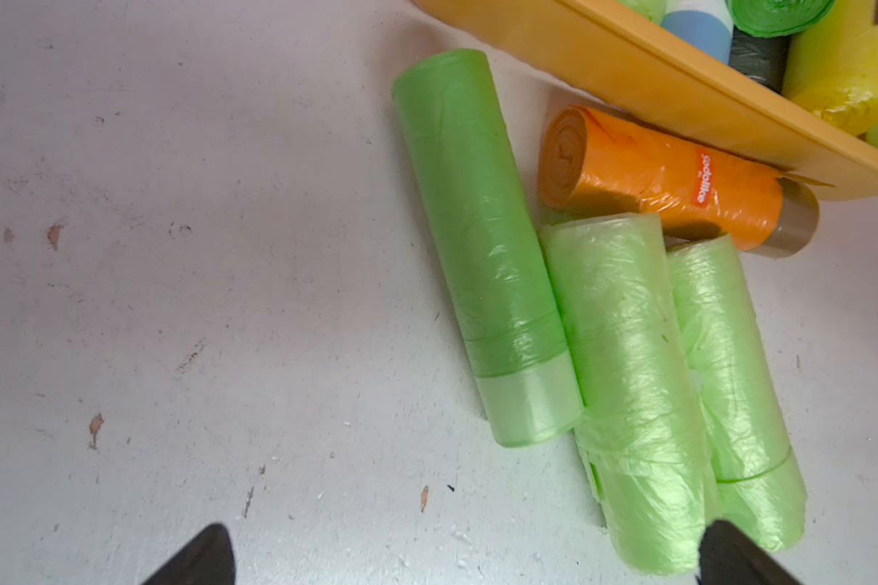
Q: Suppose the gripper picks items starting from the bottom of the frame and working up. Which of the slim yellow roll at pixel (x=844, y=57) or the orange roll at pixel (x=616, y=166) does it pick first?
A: The orange roll
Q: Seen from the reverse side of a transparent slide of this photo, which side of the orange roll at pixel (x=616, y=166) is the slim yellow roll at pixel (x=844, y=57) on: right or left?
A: Left
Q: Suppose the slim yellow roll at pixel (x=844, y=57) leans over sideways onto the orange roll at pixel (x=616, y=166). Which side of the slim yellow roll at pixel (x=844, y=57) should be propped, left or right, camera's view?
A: Left
